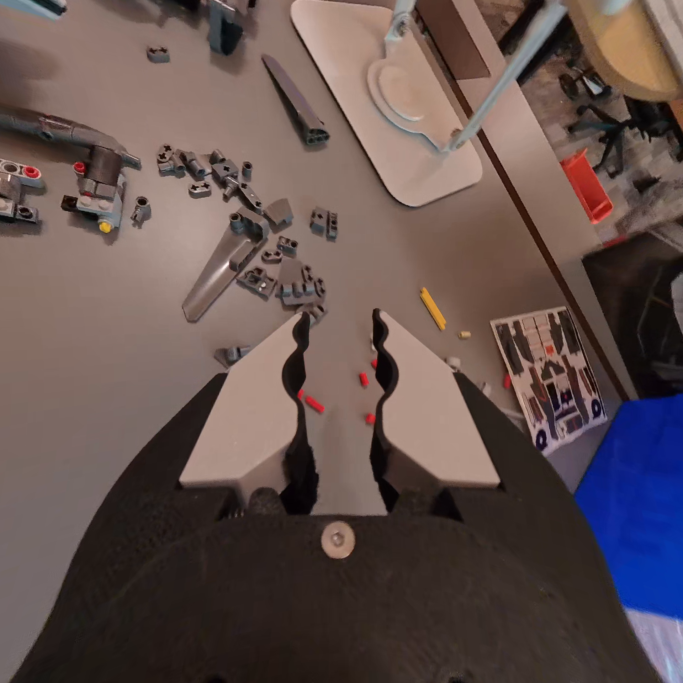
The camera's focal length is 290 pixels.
far object the point at [131, 130] vs the point at [427, 661]	The point at [131, 130]
far object the point at [48, 191] vs the point at [305, 107]	The point at [305, 107]
far object the point at [290, 379] vs the point at [514, 257]	The point at [514, 257]
depth reading for the point at [25, 589]	131 mm
